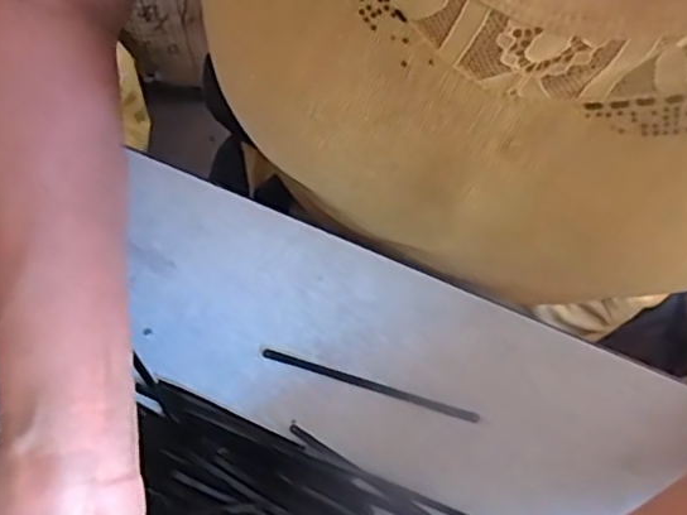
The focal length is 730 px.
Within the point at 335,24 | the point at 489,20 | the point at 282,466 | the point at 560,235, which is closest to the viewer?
the point at 489,20

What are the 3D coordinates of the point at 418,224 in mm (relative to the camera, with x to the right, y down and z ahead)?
(31, -14, 302)

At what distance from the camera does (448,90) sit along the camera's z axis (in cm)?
23.8

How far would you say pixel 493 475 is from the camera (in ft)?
1.07

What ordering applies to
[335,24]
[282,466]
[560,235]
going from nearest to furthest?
1. [335,24]
2. [560,235]
3. [282,466]

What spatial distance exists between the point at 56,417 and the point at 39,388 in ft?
0.04

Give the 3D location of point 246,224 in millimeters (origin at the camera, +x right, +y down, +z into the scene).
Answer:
(-47, -16, 350)

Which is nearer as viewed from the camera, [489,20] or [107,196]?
[489,20]

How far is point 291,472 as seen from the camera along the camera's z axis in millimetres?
317

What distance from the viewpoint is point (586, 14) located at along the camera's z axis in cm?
20.5

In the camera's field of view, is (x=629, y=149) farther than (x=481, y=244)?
No

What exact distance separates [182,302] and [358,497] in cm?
11.8

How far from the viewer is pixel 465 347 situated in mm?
335

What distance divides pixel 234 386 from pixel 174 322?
41 millimetres

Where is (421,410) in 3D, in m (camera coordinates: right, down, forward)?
(0.035, 0.069, 0.330)

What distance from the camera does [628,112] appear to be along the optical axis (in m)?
0.23

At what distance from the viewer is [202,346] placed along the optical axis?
1.095ft

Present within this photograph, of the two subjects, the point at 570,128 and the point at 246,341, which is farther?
the point at 246,341

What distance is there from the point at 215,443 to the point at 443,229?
137 millimetres

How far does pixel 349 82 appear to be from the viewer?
24.8 cm

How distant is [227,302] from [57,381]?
0.356 ft

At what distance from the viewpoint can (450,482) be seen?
1.061ft

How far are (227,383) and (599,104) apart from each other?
0.645ft
